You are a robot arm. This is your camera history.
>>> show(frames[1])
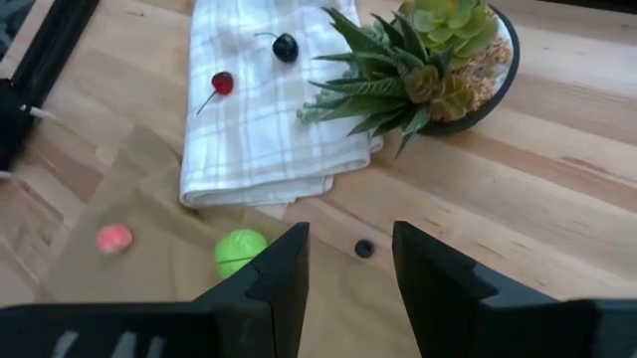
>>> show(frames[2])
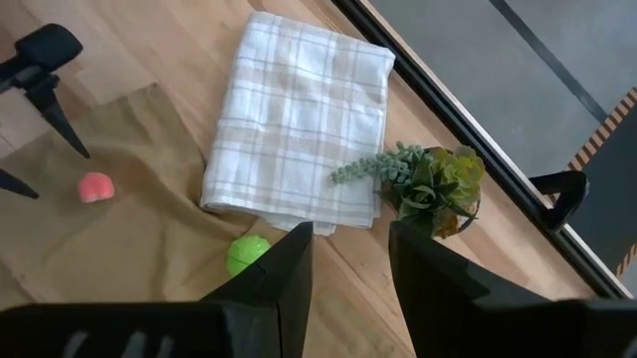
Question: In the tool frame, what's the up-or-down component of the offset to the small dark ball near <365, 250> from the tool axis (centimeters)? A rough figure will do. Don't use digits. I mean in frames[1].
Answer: Down: nine centimetres

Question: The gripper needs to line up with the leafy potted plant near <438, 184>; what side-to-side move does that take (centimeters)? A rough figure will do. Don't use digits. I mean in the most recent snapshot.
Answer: Right: eleven centimetres

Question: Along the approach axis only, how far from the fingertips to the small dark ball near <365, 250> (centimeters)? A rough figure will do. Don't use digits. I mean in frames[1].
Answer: Fourteen centimetres

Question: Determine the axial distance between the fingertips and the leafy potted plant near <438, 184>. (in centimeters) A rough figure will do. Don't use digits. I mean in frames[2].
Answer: Twenty-two centimetres

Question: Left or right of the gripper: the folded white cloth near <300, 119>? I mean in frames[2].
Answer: Left

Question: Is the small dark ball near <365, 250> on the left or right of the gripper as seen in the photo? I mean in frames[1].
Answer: Right

